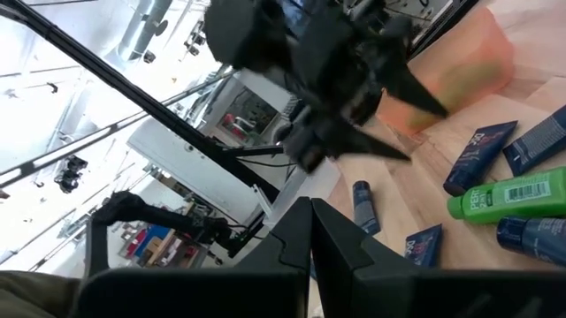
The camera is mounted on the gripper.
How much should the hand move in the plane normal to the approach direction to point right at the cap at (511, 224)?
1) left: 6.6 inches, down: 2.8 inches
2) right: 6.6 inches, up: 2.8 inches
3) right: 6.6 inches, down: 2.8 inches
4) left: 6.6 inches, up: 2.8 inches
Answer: 3)
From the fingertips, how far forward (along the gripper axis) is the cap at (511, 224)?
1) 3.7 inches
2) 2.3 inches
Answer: 1)
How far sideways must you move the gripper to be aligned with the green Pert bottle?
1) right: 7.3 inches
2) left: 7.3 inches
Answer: 1)
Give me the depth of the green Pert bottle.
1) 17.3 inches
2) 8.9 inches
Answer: 2)
